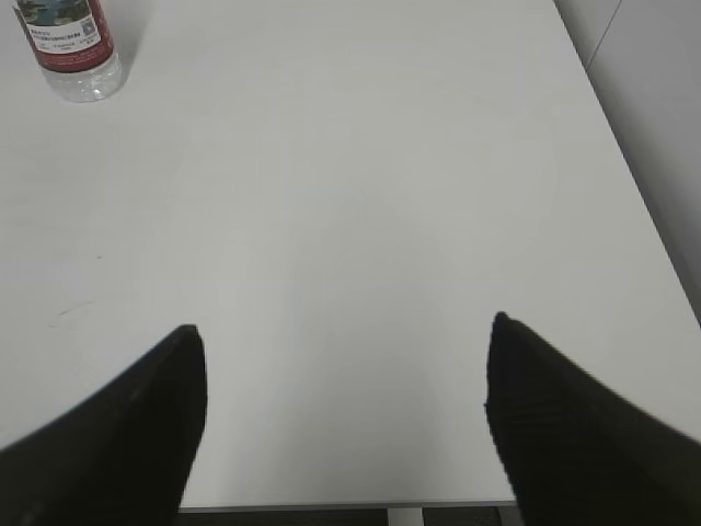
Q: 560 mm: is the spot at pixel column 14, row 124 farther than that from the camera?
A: no
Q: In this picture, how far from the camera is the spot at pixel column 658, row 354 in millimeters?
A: 350 mm
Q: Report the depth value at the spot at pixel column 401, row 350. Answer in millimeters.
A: 338 mm
